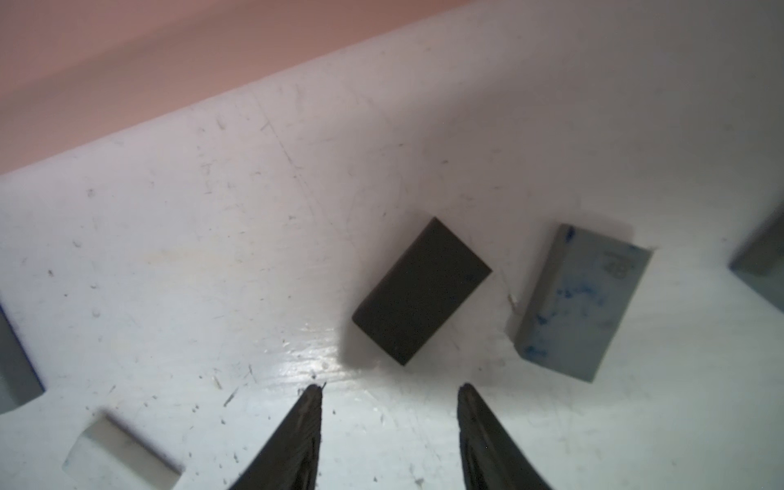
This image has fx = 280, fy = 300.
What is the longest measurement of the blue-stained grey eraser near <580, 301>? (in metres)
My estimate is 0.04 metres.
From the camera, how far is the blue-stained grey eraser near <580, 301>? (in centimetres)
9 centimetres or so.
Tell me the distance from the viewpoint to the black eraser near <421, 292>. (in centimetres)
The camera is 10 centimetres from the black eraser near <421, 292>.
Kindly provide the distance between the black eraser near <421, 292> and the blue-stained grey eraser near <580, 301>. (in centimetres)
approx 5 centimetres
